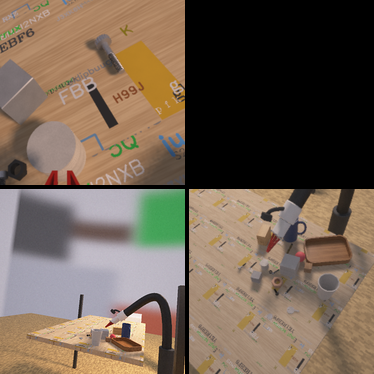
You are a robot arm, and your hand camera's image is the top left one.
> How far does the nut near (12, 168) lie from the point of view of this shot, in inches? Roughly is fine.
7
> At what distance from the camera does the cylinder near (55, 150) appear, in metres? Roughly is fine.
0.16
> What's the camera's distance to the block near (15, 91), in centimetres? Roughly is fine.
18
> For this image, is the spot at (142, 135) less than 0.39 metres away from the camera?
Yes
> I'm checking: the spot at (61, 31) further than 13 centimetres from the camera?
Yes
